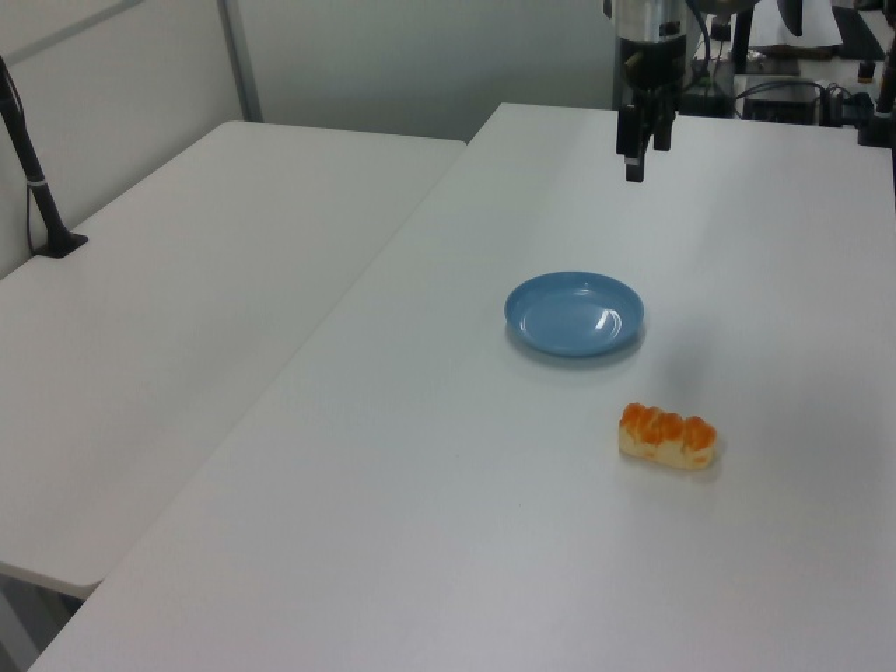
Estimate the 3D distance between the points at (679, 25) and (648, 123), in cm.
12.2
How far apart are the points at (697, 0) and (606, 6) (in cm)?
20.4
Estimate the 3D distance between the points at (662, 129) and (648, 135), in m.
0.092
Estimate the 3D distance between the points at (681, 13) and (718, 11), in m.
0.099
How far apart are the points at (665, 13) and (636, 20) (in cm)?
3.2
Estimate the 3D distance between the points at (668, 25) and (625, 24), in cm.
4.9
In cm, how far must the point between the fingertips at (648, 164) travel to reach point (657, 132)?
5.0
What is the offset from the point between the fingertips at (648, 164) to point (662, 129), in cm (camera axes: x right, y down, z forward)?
2.1, -4.7, 1.0
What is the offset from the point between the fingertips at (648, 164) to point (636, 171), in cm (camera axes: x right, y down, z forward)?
-2.7, 1.8, -4.9
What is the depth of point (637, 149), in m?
1.007
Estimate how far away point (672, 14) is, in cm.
93.7
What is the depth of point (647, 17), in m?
0.940
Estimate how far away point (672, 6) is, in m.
0.931
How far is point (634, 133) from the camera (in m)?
0.996
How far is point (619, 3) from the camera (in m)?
0.957
